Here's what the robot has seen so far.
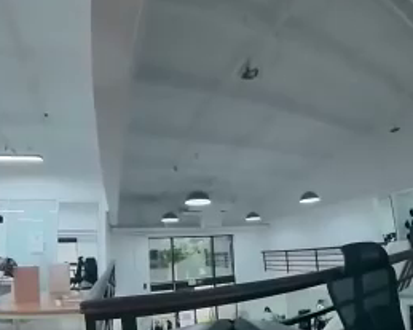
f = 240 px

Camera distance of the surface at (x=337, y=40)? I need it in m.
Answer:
Approximately 2.69 m.
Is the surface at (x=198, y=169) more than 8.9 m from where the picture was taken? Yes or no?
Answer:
No.
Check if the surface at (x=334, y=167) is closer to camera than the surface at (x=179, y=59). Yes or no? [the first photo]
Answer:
No.
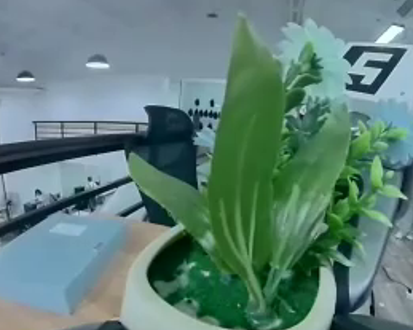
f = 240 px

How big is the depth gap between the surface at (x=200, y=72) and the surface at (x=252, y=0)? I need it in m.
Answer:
Approximately 1.43 m.
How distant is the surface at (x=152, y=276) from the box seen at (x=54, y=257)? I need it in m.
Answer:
Approximately 0.50 m.
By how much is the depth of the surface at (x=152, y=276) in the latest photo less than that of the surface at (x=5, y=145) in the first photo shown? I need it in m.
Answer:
4.29 m.
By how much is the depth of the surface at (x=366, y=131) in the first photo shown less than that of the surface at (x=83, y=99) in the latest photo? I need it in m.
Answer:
1.05 m.
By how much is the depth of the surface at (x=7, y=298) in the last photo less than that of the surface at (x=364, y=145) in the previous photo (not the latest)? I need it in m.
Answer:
4.83 m.
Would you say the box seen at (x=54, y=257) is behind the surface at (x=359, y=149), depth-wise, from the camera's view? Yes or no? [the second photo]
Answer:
Yes.
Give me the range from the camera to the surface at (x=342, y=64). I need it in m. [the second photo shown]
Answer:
Approximately 0.09 m.
